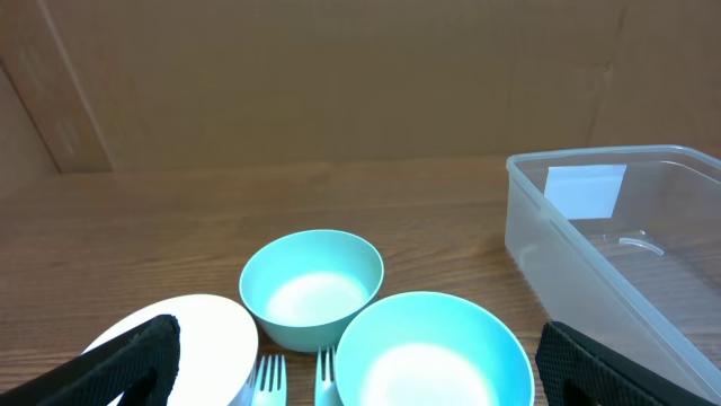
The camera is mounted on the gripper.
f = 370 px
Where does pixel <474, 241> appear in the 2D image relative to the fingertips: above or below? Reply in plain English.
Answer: In the 2D image, pixel <474, 241> is above the fingertips.
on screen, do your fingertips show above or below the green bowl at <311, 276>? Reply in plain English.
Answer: The fingertips appear below the green bowl at <311, 276> in the picture.
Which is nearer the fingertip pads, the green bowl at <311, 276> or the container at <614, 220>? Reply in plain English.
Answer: The hand is nearer to either the green bowl at <311, 276> or the container at <614, 220>, and that one is the green bowl.
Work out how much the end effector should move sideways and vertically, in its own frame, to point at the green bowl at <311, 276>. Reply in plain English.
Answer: Aligning the claw with the green bowl at <311, 276> in the gripper's frame takes 0.049 m left and 0.151 m down.
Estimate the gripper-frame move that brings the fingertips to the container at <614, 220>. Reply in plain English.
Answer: Measured from the fingertips in the gripper's frame, the container at <614, 220> lies 0.274 m right, 0.117 m down and 0.276 m forward.
